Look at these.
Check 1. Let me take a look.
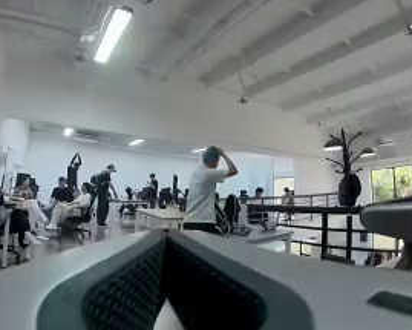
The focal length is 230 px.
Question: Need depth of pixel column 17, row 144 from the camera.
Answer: Around 3.89 m.

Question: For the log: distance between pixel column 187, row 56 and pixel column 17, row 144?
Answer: Around 3.99 m.

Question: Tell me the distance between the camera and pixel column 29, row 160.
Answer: Around 4.21 m.

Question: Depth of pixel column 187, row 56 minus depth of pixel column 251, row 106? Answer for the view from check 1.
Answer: Around -2.21 m.

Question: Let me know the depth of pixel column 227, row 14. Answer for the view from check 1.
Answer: Around 2.49 m.

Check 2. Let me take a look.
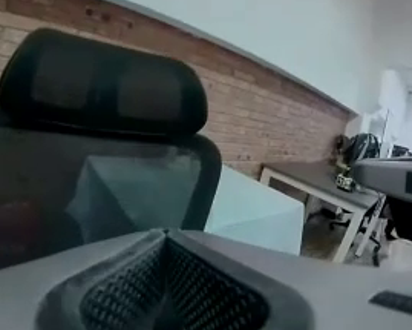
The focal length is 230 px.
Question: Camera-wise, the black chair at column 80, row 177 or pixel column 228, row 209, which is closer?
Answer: The black chair at column 80, row 177.

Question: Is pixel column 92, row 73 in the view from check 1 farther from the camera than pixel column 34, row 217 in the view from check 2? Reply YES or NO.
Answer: YES.

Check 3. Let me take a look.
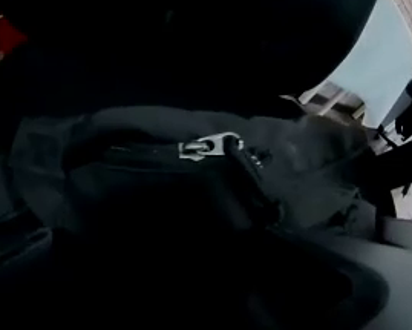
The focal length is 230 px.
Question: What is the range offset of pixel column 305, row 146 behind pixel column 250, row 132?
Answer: Around 0.04 m.

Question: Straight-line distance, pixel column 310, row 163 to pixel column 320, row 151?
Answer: Around 0.03 m.

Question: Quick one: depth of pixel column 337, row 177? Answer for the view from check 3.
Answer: Around 0.26 m.

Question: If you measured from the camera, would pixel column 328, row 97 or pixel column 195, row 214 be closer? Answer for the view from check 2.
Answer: Pixel column 195, row 214.

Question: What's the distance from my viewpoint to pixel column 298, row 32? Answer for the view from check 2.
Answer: Around 1.38 m.

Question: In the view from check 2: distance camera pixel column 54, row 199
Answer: Around 0.32 m.

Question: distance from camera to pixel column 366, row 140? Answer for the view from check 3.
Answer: Around 0.29 m.

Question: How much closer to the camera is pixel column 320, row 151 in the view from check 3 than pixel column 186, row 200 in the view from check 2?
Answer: 0.21 m.

